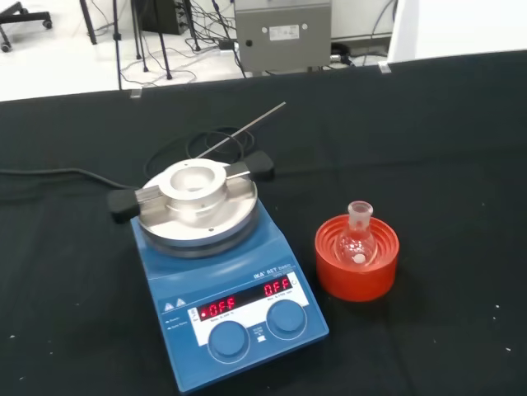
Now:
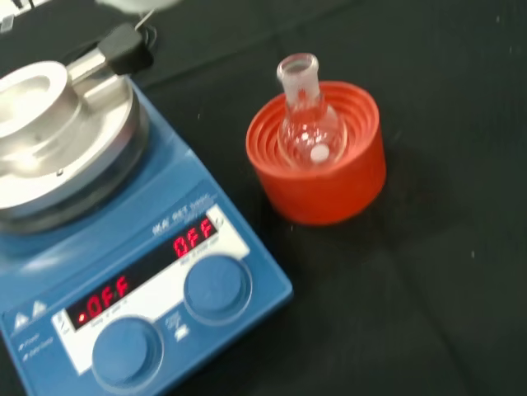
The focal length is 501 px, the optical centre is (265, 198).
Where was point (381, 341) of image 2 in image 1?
[372, 376]
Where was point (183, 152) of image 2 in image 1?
[277, 235]
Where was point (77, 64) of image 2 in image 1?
[231, 168]
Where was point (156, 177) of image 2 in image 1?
[259, 245]
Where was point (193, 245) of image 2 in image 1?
[275, 291]
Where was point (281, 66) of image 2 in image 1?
[351, 204]
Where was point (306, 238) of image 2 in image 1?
[337, 306]
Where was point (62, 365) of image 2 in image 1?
[190, 338]
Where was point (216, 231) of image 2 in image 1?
[291, 287]
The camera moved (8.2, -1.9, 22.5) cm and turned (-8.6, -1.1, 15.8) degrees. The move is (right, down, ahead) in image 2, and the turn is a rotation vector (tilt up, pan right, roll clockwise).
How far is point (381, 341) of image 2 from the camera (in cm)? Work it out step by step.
Same point in image 1: (372, 376)
Lens distortion: small
Without the rotation = (372, 376) rotated by (8.6, 1.1, -15.8) degrees = (411, 261)
Disparity in y = 261 - 341 = -80 px
Pixels from centre = 261 - 198 = 63 px
Depth = (focal length * move down - pixels from centre * move ahead) / disparity = (501 * (-1.9) - 63 * 22.5) / (-80) = (-951.9 - 1417.5) / (-80) = -2369.4 / (-80) = 29.6 cm
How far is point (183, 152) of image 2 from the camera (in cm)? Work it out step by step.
Same point in image 1: (277, 235)
Lens distortion: small
Without the rotation = (277, 235) rotated by (8.6, 1.1, -15.8) degrees = (286, 155)
Disparity in x = 286 - 183 = 103 px
Pixels from centre = 286 - 265 = 21 px
Depth = (focal length * move right - pixels from centre * move ahead) / disparity = (501 * 8.2 - 21 * 22.5) / 103 = (4108.2 - 472.5) / 103 = 3635.7 / 103 = 35.3 cm
